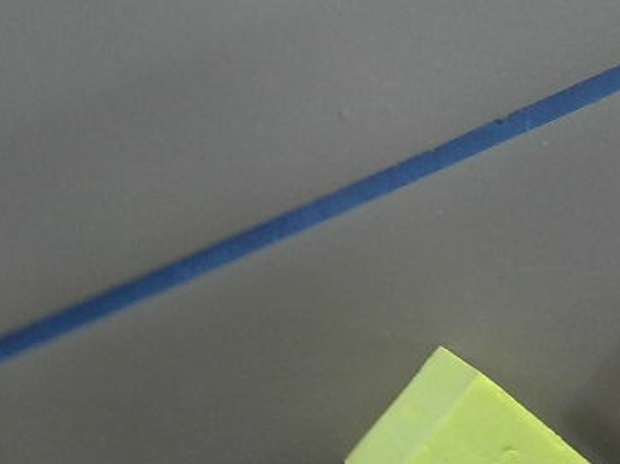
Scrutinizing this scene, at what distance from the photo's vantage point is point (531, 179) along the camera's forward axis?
33.4 cm

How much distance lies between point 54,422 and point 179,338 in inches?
2.38

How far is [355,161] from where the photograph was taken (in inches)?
12.93

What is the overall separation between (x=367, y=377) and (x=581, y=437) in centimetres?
9.4

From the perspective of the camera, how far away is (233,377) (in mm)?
323

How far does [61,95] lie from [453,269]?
178 millimetres

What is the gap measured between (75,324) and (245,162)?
9.6cm

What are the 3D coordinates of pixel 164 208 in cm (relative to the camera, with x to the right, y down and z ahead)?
(-6.0, -1.0, 32.2)

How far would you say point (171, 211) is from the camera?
32.2 centimetres

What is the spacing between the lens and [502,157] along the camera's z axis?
33.3 centimetres

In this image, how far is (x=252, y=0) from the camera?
32.5cm

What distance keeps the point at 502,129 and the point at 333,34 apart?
0.269 feet

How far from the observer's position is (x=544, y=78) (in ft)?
1.100

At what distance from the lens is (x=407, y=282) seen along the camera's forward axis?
12.97 inches

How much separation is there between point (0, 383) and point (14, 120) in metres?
0.107

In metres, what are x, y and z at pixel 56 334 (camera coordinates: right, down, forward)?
(-0.103, 0.042, 0.317)

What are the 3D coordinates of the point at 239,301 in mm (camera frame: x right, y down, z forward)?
(-29, 29, 324)

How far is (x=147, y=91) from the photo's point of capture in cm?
32.1
